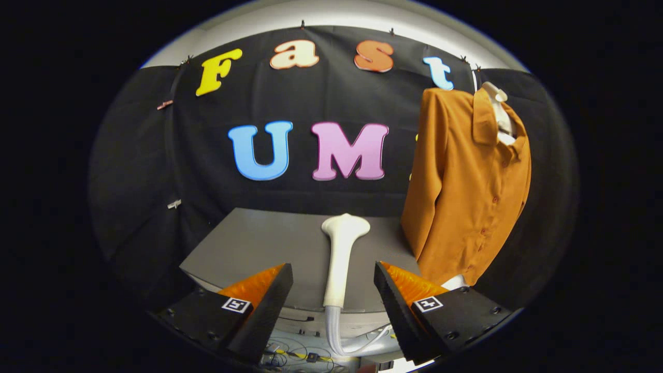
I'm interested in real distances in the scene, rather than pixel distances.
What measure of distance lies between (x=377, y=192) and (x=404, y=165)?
201mm

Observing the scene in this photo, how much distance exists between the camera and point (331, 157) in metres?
0.723

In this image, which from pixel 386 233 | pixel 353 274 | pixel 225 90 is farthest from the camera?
pixel 225 90

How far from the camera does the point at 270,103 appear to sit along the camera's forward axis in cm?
59.0

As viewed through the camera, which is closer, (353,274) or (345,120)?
(353,274)

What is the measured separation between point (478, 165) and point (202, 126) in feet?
3.355

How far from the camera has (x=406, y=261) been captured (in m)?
0.293

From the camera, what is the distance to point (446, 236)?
26.2 centimetres

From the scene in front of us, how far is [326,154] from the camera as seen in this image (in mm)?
715

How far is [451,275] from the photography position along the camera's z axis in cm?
30.4

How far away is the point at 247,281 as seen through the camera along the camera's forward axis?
9.3 cm

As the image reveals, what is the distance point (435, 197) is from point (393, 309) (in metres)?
0.237

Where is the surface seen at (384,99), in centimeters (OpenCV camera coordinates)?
(22.2, -48.6, 63.0)

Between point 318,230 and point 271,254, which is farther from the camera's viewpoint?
point 318,230

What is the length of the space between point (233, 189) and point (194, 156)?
311mm

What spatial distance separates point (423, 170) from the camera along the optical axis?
0.272m

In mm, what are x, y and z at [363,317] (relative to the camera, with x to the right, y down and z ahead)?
(42, 213, 185)
